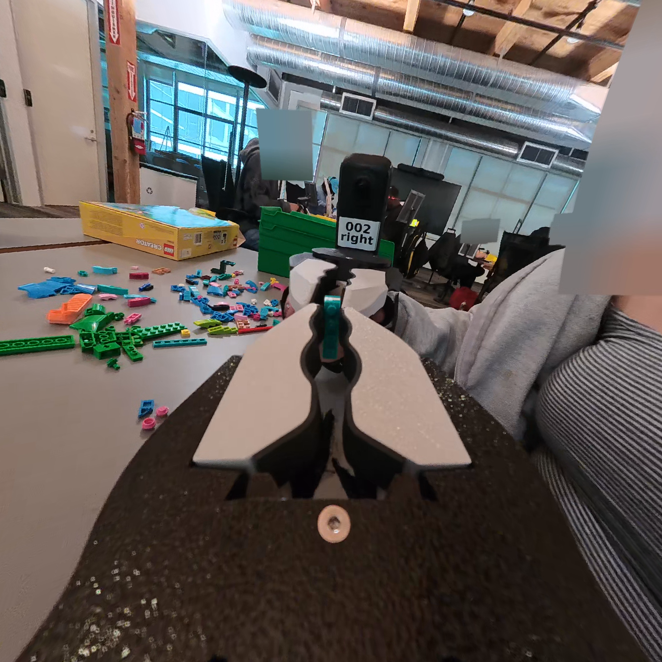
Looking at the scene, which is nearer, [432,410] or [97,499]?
[432,410]

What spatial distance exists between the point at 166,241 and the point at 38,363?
36.3 cm

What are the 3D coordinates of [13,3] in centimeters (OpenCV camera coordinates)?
(-314.5, -324.7, 275.2)

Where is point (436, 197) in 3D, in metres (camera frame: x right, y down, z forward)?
(1.871, -2.360, 4.919)

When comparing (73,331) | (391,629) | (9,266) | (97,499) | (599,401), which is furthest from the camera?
(9,266)

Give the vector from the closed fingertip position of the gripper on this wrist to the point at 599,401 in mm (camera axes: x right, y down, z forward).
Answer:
(202, 63, 65)

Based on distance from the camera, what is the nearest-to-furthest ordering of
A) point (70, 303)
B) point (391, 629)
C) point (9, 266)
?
point (391, 629)
point (70, 303)
point (9, 266)

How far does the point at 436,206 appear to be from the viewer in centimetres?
495.1

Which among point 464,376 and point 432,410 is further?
point 464,376

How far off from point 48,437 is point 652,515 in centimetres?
35.3

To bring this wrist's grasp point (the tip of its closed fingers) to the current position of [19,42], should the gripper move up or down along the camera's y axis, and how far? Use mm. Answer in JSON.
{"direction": "up", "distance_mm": 2972}

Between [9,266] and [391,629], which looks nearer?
[391,629]

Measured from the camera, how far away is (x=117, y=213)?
1.651ft

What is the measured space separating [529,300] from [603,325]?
0.200 feet

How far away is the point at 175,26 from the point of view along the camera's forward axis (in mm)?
3533

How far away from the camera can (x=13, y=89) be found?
288.7 centimetres

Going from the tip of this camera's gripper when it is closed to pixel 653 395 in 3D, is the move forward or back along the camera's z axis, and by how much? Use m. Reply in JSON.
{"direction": "forward", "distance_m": 0.038}

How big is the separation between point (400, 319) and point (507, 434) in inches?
10.70

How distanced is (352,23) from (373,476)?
5266 millimetres

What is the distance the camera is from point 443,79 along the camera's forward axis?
3.81 metres

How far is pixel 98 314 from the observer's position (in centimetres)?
28.6

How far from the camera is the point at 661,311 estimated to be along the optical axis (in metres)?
0.21

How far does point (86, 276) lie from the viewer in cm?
36.9

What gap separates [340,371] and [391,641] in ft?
0.88

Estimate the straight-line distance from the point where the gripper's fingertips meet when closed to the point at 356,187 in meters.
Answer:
0.15

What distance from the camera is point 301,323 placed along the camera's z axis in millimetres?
112

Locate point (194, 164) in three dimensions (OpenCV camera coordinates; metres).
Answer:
(-2.323, -2.839, 4.731)
